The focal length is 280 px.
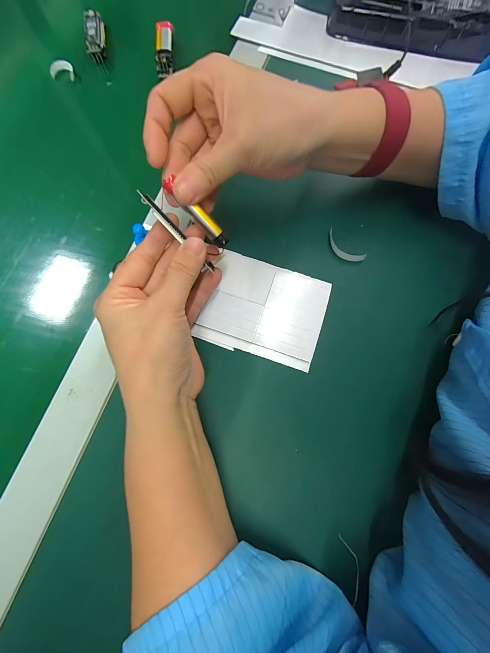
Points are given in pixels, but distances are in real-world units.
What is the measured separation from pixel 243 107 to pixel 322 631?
0.981 ft

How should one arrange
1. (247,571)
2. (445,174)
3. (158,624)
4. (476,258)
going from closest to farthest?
(158,624), (247,571), (445,174), (476,258)

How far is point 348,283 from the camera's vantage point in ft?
0.808

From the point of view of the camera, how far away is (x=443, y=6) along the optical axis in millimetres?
294

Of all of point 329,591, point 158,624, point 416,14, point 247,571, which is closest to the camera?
point 158,624

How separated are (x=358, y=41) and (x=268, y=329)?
1.128 feet

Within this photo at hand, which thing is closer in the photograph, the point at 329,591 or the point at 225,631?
the point at 225,631

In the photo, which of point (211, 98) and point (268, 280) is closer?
point (211, 98)

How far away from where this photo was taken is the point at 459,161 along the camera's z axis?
20.4 centimetres

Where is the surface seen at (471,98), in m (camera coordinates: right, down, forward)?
(0.153, -0.154, 0.189)

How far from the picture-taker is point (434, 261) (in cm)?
24.7

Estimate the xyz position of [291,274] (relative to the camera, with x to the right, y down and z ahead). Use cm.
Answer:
(4.1, -4.5, 24.5)

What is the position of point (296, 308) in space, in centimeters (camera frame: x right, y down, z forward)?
(4.4, -1.5, 23.7)

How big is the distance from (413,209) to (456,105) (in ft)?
0.269

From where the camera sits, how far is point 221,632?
0.135 metres

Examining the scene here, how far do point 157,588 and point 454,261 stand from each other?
31.1cm

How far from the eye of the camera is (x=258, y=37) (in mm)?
312

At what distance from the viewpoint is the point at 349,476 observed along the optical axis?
0.209 meters

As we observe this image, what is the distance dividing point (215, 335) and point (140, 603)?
162 mm

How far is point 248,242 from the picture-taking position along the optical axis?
25.6 cm

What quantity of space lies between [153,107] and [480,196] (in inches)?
9.59

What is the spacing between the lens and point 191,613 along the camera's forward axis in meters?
0.135
